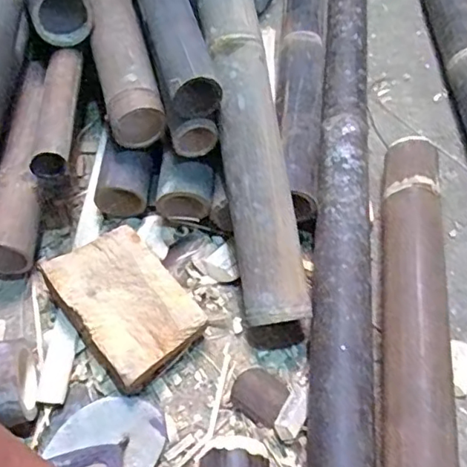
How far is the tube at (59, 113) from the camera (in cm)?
67.9
